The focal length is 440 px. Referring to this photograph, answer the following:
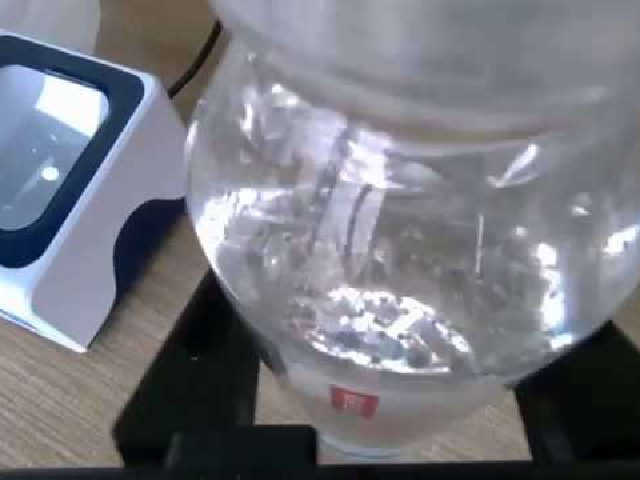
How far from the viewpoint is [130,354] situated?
0.194 m

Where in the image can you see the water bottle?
[416, 228]

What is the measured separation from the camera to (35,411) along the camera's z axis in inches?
7.30

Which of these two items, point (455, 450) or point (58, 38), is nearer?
point (455, 450)

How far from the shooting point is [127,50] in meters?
0.284

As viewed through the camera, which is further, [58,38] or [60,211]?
[58,38]

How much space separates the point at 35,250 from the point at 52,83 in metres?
0.070

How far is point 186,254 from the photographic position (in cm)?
21.6

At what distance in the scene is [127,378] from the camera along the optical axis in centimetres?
19.0

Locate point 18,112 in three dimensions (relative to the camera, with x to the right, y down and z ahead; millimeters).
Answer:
(-116, -49, 169)

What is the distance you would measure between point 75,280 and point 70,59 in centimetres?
9.0

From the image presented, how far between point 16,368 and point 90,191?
96mm

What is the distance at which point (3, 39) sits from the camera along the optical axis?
0.184m

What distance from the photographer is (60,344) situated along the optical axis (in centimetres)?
19.8

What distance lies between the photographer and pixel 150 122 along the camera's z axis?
0.566ft

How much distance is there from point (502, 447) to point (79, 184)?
190mm

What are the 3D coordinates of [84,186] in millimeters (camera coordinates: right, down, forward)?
(-85, -20, 158)
